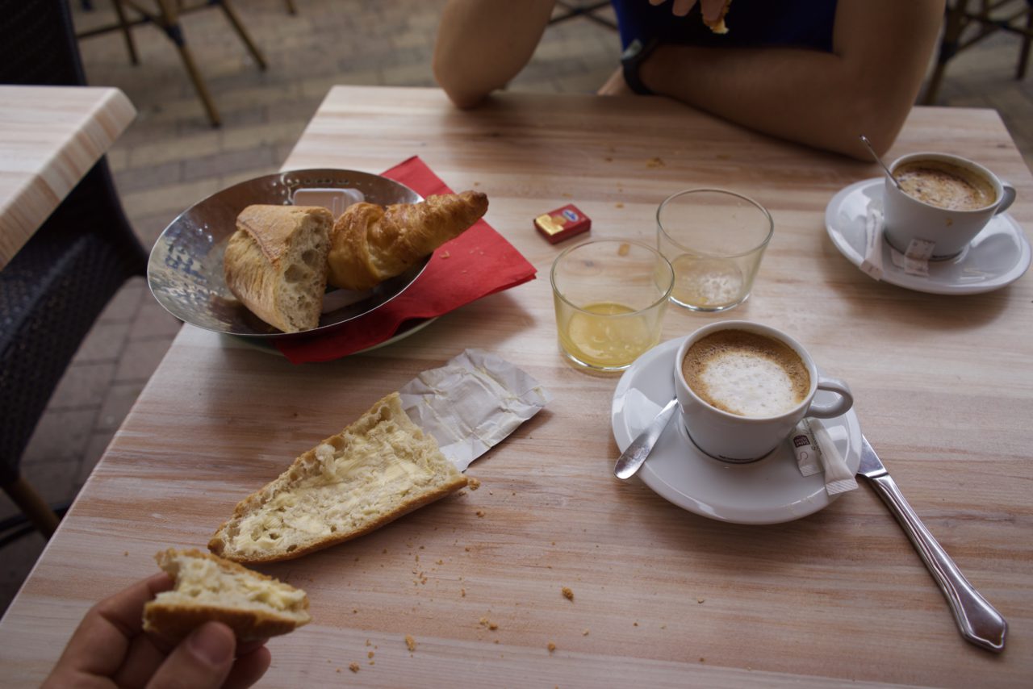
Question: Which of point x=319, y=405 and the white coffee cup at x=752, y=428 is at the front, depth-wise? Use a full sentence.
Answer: In the comparison between point x=319, y=405 and the white coffee cup at x=752, y=428, the closer to the camera is the white coffee cup at x=752, y=428.

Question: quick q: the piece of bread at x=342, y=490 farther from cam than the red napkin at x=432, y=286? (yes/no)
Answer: no

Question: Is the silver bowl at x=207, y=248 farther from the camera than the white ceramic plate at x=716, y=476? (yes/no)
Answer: yes

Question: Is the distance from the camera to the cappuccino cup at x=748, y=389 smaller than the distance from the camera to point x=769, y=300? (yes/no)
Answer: yes

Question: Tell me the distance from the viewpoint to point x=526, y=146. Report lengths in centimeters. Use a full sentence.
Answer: Measured from the camera, point x=526, y=146 is 82.2 cm away.

